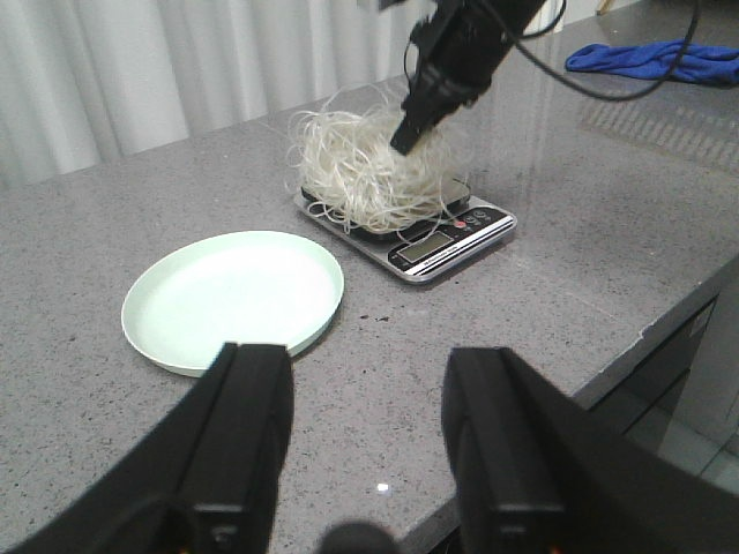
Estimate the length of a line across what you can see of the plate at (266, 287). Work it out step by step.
True size ≈ 18.0 cm
Edge pixels: (123, 324), (342, 276)
Apparent size = √((342 − 123)² + (324 − 276)²) = 224 px
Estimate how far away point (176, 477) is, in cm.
7.5
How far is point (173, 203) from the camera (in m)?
0.660
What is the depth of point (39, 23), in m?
0.653
